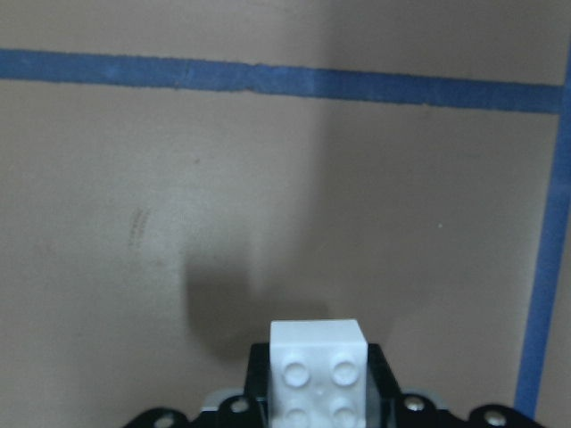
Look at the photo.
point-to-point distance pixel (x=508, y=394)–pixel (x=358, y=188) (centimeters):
11.0
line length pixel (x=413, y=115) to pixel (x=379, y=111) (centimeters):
1.3
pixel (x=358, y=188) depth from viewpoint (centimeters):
15.8
